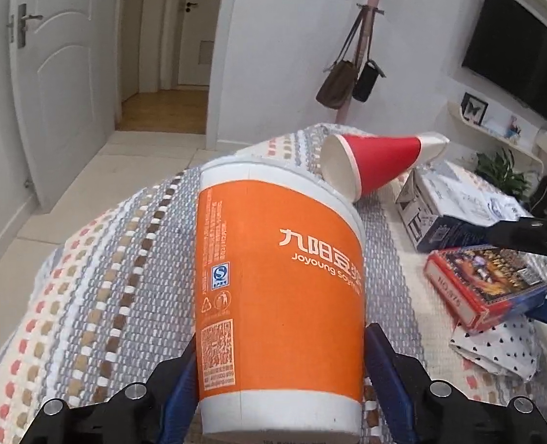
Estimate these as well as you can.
depth of the orange paper cup at column 280, row 285
Roughly is fine.

4 inches

How far back from the lens is the surface at column 164, row 276? Roughly is fine.

6 inches

How far into the scene is the surface at column 465, row 267, counting from the camera? Roughly is fine.

7 inches

Kindly provide the distance between the surface at column 257, row 44 and the orange paper cup at column 280, row 285. Roughly is fine.

64 inches

Guess how far the surface at column 405, row 247 is from the lens. Roughly is fine.

8 inches

What is the distance between the camera and the surface at column 91, row 277? Roughly is fine.

6 inches

